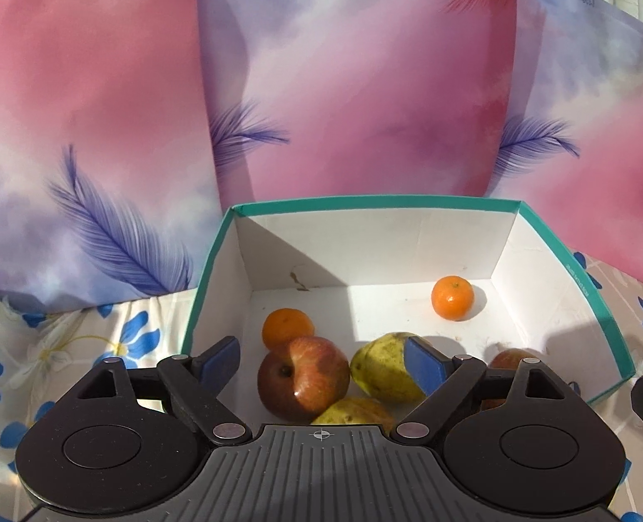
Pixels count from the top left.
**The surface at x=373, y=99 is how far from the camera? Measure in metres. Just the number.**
0.262

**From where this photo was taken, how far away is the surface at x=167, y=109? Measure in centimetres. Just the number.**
22.3

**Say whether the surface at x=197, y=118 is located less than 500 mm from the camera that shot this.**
yes

